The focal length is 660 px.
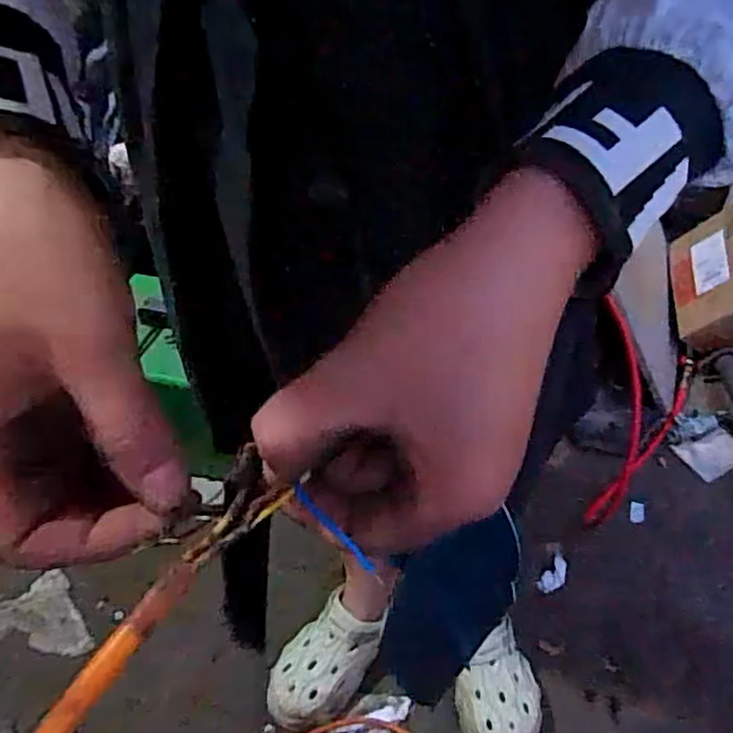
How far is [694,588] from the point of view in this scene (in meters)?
1.018

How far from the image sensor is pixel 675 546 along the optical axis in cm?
107.1

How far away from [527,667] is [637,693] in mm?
210

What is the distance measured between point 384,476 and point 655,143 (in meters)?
0.135

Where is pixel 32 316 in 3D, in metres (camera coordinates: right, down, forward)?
(-0.095, -0.014, 0.220)

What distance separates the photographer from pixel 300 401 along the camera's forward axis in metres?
0.200

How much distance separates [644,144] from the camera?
0.187 metres

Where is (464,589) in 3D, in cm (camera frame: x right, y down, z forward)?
(14.6, 32.0, 93.5)

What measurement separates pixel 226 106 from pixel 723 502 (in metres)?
1.050

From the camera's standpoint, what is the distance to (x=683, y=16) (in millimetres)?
192

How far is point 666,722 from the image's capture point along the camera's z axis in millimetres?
904

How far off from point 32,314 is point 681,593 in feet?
3.555

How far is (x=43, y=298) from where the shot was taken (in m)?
0.221

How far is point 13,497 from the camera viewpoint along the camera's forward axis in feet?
0.747

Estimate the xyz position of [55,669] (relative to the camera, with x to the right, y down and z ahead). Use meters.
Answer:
(-0.428, 0.435, 1.043)

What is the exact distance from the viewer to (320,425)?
19.8 cm

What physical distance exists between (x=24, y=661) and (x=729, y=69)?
115.5 cm
